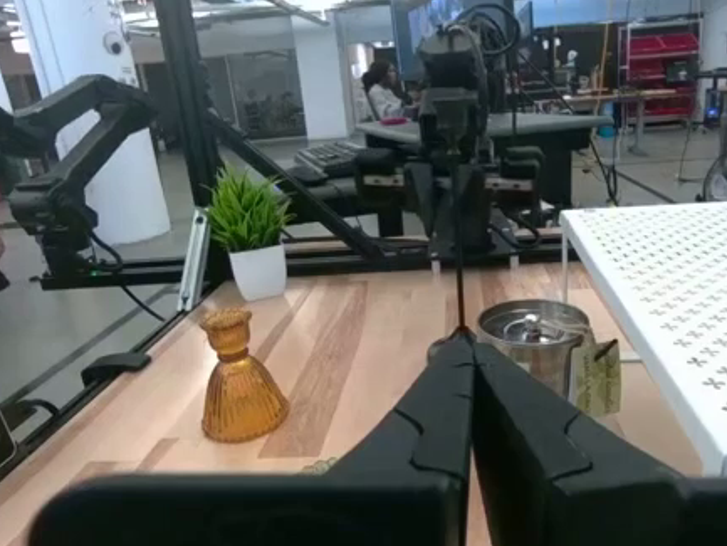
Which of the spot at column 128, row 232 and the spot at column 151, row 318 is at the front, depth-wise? spot at column 151, row 318
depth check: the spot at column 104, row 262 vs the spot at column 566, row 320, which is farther spot at column 104, row 262
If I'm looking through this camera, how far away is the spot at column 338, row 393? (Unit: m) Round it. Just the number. 0.47
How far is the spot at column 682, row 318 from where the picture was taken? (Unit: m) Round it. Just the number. 0.22
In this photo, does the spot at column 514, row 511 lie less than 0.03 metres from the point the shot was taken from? no
